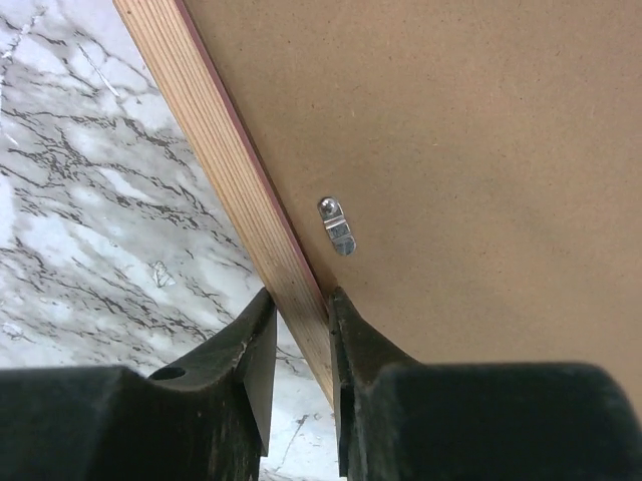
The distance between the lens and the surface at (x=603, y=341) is 17 centimeters.
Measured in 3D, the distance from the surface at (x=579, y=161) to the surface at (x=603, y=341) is 9 centimeters.
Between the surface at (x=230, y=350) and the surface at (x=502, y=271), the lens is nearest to the surface at (x=230, y=350).
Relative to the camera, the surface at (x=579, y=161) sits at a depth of 14 centimeters.
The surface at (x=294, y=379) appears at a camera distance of 18 centimeters.
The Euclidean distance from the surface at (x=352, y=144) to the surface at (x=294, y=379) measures 11 centimeters.
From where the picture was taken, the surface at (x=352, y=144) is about 13 centimeters away.
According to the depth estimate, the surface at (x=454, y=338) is 17 centimeters from the camera.
